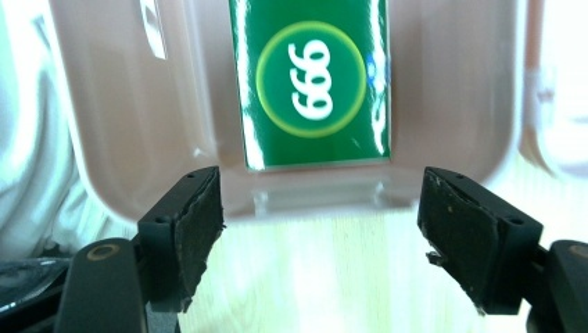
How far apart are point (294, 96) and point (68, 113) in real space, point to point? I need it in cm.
9.4
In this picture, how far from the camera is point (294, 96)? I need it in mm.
151
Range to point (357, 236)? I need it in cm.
24.9
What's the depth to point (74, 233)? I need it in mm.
320
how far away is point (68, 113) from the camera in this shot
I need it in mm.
107
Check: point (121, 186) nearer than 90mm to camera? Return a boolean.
False
